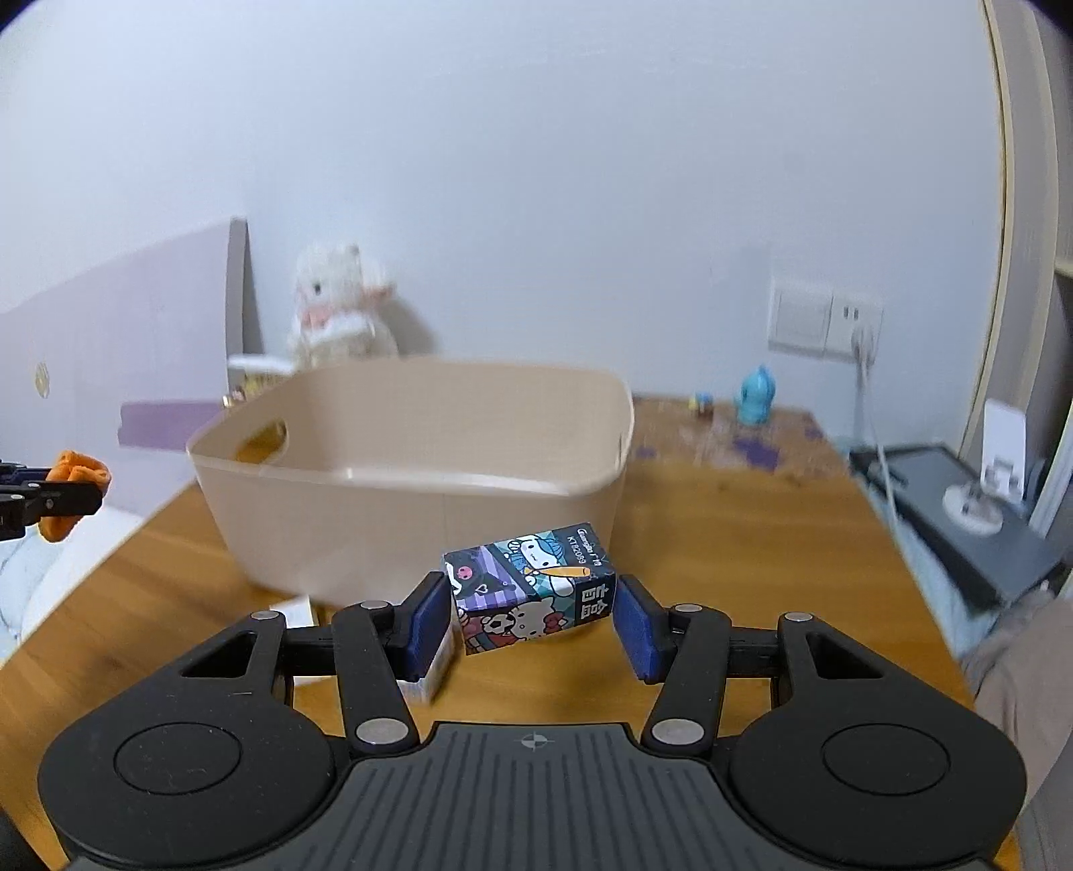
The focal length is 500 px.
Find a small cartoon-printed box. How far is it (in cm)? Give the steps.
Pixel: (531, 590)
Edges: (455, 605), (611, 564)
Span in pixels = √((611 - 455)² + (605 - 564)²) = 161 px
True span ≈ 4.4 cm
Depth = focal length · true span / span in pixels = 500 · 4.4 / 161 = 13.7 cm
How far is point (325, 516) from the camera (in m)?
0.26
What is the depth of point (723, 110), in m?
0.47
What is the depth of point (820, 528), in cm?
40.1
